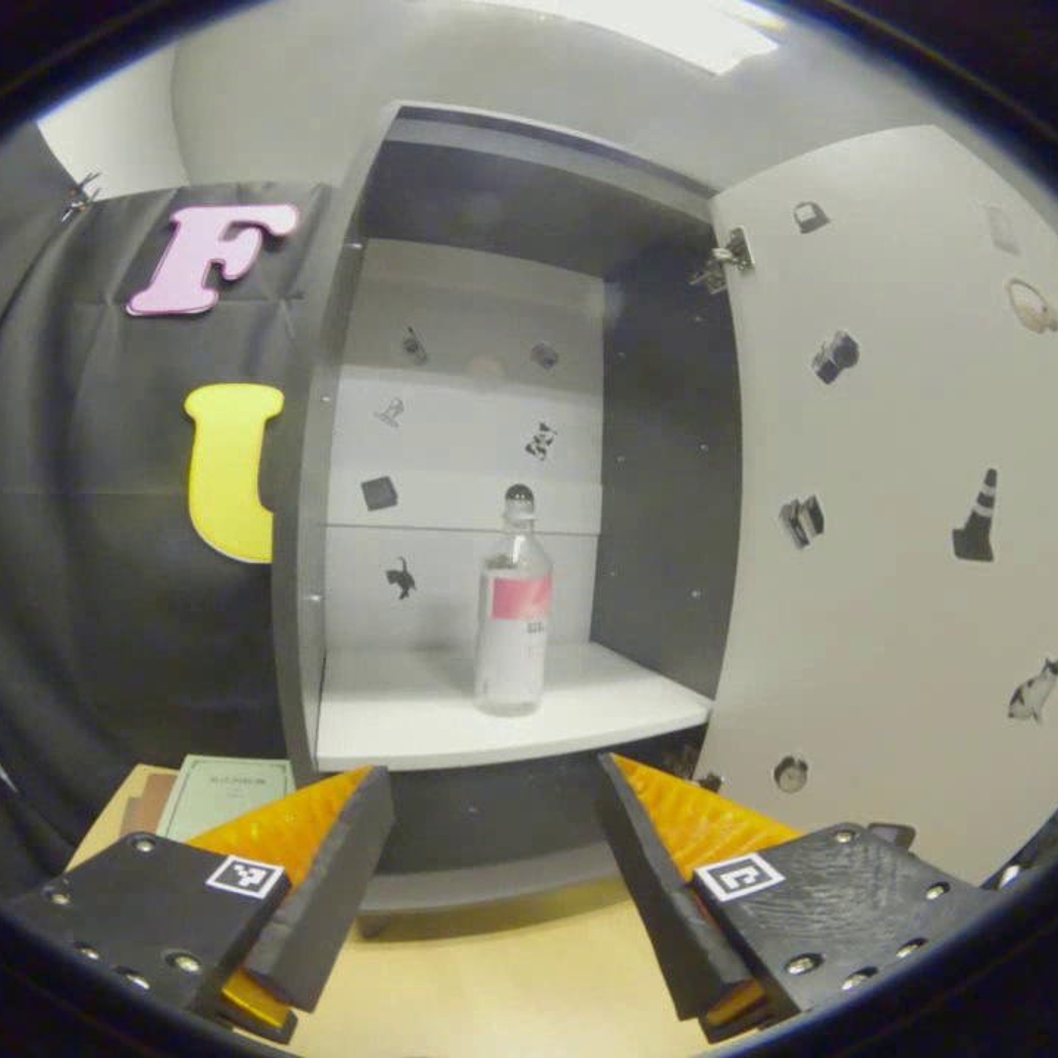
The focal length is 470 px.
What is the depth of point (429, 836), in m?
0.417
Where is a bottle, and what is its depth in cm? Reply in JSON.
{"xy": [519, 575], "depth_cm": 37.2}
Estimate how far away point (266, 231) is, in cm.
66.2
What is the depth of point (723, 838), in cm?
8.4
